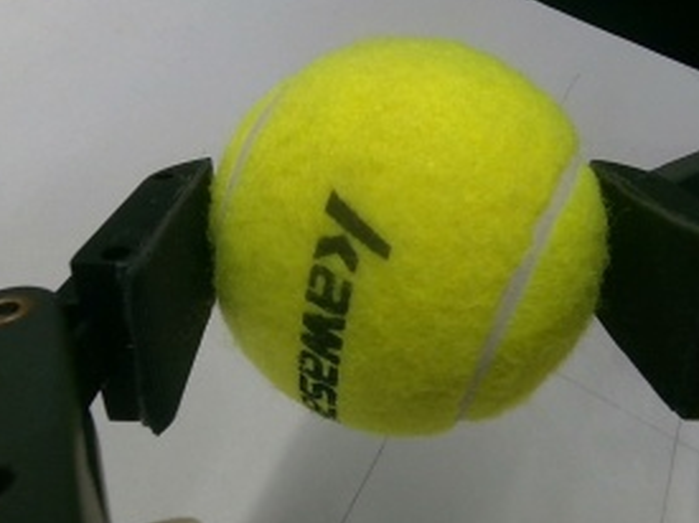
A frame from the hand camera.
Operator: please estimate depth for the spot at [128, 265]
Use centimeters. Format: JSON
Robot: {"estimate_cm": 7.3}
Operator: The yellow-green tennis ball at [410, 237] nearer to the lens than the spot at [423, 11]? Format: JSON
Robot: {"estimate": true}
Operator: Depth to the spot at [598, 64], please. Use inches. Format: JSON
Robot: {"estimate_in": 12.6}
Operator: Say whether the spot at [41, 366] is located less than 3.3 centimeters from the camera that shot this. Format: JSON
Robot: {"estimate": false}
